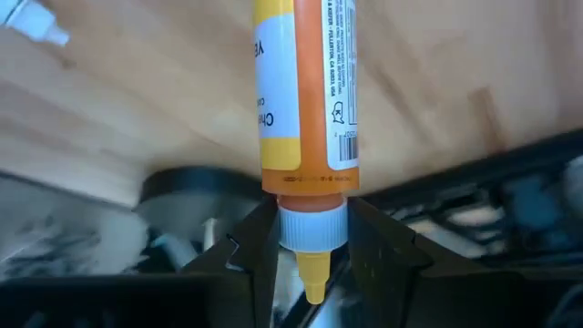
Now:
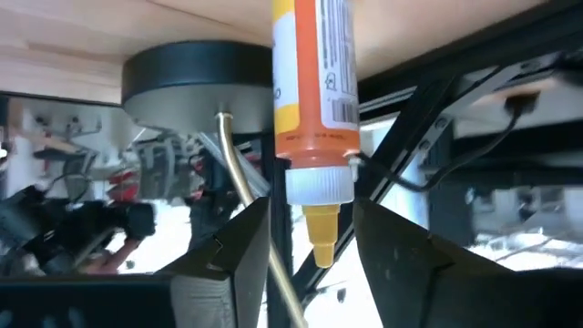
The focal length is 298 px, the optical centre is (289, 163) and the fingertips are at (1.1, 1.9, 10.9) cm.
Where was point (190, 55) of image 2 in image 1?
[197, 176]
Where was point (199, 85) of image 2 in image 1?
[201, 193]
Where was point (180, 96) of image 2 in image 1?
[182, 200]
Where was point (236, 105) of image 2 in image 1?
[224, 212]
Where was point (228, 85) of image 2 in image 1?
[221, 195]
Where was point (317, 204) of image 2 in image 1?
[312, 251]
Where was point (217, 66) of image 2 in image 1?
[215, 183]
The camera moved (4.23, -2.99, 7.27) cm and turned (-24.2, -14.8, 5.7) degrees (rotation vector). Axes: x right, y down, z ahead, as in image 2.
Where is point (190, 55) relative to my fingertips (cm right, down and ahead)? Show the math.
Same point in image 1: (197, 176)
Lens distortion: small
Without the rotation = (197, 176) rotated by (24.2, 14.8, -5.7) degrees = (270, 52)
Disparity in x = 270 - 190 = 80 px
Pixels from centre = 270 - 289 = -19 px
Depth = (focal length * move right - pixels from centre * move ahead) / disparity = (298 * 4.23 - (-19) * 7.27) / 80 = (1260.54 - (-138.13)) / 80 = 1398.67 / 80 = 17.5 cm
Right of the camera = (x - centre x) * depth / focal length = (190 - 289) * 17.5 / 298 = -5.8 cm
Down from the camera = (y - centre y) * depth / focal length = (55 - 163) * 17.5 / 298 = -6.3 cm
From the fingertips = (right, down, depth) - fingertips = (-5.8, -6.3, 17.5) - (1.1, 1.9, 10.9) = (-6.9, -8.2, 6.6) cm
Between the fingers? no
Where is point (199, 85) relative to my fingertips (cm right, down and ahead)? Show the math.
Same point in image 1: (201, 193)
Lens distortion: small
Without the rotation = (201, 193) rotated by (24.2, 14.8, -5.7) degrees = (276, 69)
Disparity in x = 276 - 199 = 77 px
Pixels from centre = 276 - 289 = -13 px
Depth = (focal length * move right - pixels from centre * move ahead) / disparity = (298 * 4.23 - (-13) * 7.27) / 77 = (1260.54 - (-94.51)) / 77 = 1355.05 / 77 = 17.6 cm
Right of the camera = (x - centre x) * depth / focal length = (199 - 289) * 17.6 / 298 = -5.3 cm
Down from the camera = (y - centre y) * depth / focal length = (85 - 163) * 17.6 / 298 = -4.6 cm
From the fingertips = (right, down, depth) - fingertips = (-5.3, -4.6, 17.6) - (1.1, 1.9, 10.9) = (-6.4, -6.5, 6.7) cm
Between the fingers? no
